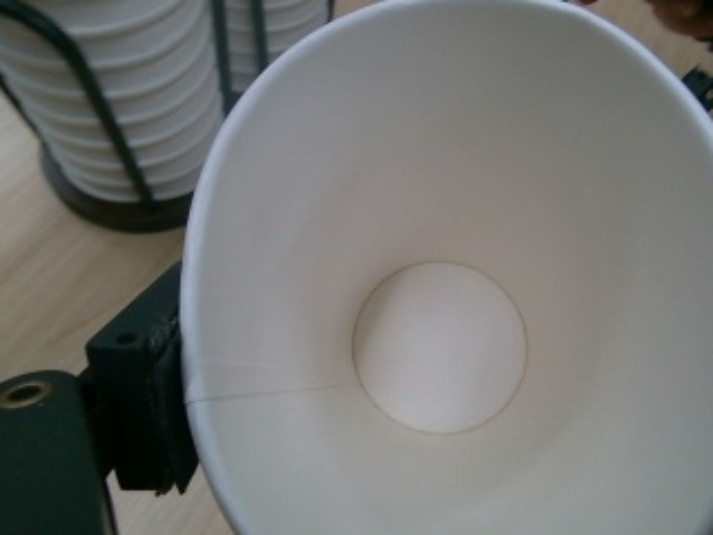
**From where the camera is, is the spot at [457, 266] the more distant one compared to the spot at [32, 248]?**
No

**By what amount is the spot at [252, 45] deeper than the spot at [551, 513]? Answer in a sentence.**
The gap is 7.8 inches.

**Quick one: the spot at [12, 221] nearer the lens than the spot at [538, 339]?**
No

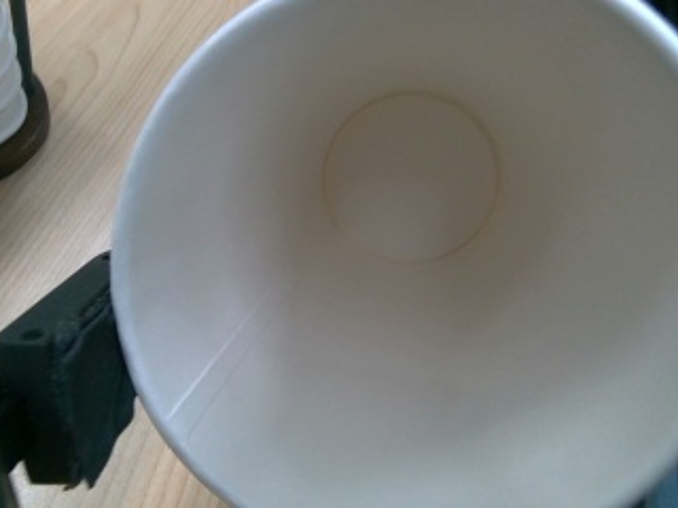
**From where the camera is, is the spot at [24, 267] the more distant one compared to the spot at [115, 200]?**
No

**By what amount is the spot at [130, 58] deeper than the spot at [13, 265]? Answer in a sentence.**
The gap is 3.7 inches.

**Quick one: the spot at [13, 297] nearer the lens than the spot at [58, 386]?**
No

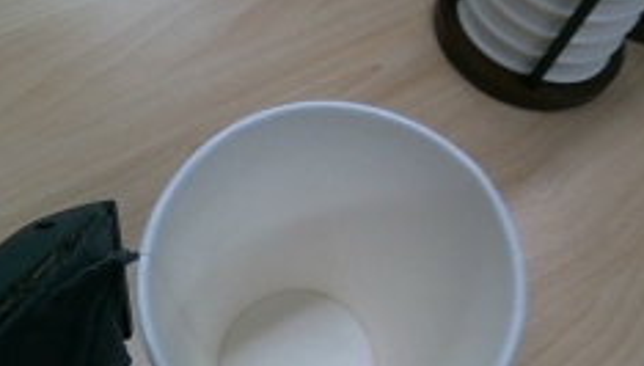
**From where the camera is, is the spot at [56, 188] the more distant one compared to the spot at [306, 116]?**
Yes

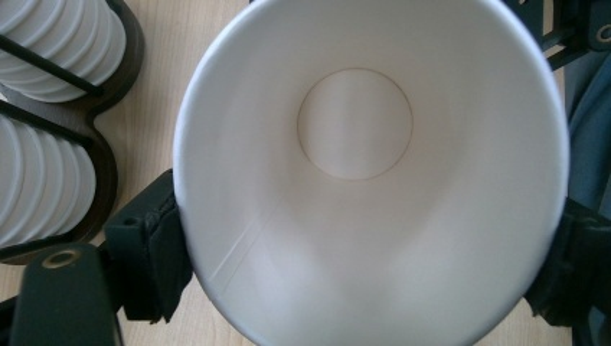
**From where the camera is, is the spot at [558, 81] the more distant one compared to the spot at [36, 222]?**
Yes

